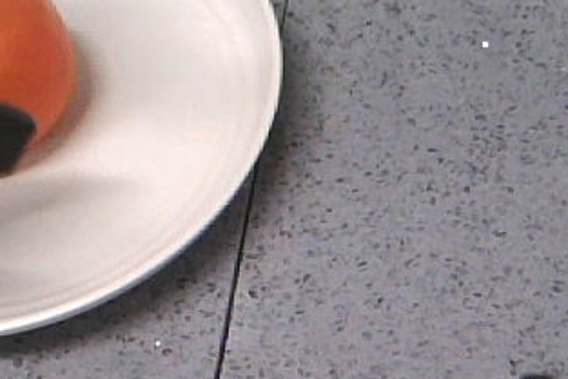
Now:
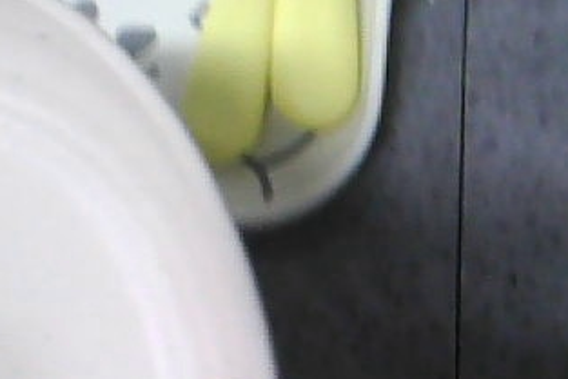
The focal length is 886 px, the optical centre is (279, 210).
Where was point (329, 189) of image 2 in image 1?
out of view
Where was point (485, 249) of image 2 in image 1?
out of view
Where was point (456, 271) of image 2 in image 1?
out of view
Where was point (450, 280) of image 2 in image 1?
out of view
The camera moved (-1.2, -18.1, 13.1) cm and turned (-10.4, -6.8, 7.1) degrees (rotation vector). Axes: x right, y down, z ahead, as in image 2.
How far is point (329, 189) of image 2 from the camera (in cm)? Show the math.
Same point in image 1: out of view, so can't triangulate
Estimated depth ~ 21.2 cm
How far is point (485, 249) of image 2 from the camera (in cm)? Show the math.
Same point in image 1: out of view, so can't triangulate
Estimated depth ~ 20.7 cm
